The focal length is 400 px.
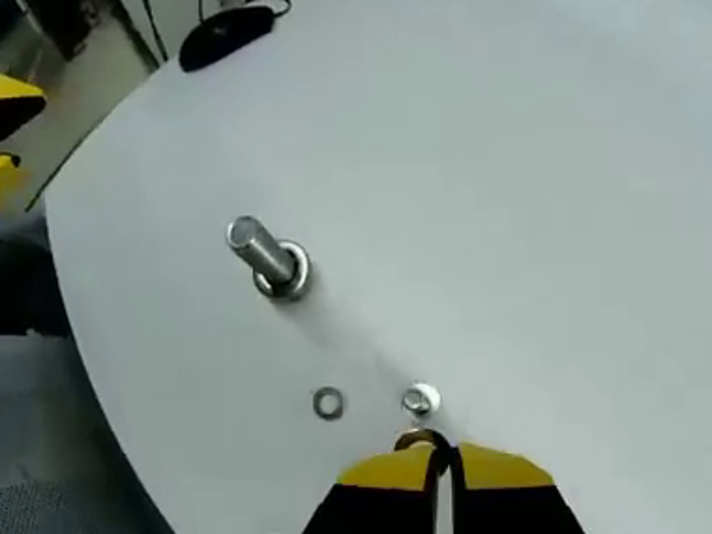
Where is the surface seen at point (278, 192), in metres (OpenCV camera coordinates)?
(-0.057, -0.053, 0.278)

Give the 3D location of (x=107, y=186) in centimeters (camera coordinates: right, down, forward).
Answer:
(-25.5, -7.9, 33.6)

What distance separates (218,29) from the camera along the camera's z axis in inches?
13.80

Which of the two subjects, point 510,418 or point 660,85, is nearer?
point 510,418

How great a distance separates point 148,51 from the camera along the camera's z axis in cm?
186.8

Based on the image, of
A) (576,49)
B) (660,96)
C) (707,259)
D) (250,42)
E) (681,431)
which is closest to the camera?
(681,431)

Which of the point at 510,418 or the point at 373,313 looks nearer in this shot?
the point at 510,418

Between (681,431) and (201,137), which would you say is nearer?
(681,431)

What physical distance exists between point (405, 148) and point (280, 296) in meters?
0.133

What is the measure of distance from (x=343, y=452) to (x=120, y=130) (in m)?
0.397

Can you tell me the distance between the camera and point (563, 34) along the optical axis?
0.290m

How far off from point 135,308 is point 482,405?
0.840 ft

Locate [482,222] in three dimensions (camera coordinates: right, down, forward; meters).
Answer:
(0.078, -0.028, 0.237)

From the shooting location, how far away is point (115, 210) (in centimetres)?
31.8

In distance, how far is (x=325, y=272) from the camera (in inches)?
9.73

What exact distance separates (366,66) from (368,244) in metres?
0.172

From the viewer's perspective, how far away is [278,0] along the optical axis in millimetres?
396

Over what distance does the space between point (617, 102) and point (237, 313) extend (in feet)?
1.089

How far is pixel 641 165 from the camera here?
22.6 centimetres

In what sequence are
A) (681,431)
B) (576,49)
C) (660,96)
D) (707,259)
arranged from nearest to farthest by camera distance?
(681,431) → (707,259) → (660,96) → (576,49)

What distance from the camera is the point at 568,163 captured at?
23.9cm

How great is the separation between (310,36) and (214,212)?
206mm

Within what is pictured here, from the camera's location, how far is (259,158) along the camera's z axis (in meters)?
0.295
